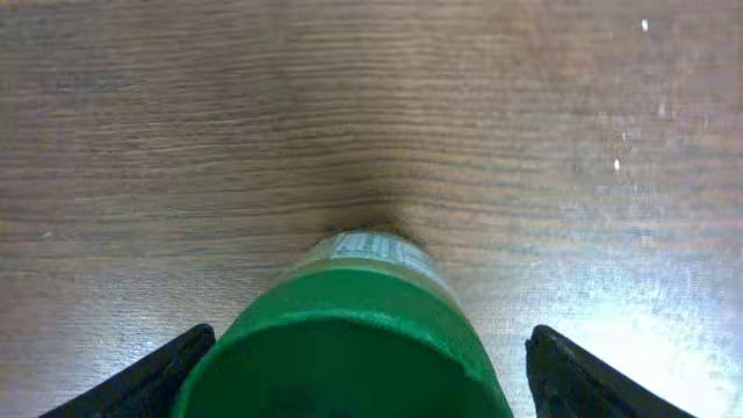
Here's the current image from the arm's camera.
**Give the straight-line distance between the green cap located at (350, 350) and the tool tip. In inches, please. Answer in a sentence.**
Distance from the claw tips to the green cap located at (350, 350) is estimated at 1.3 in.

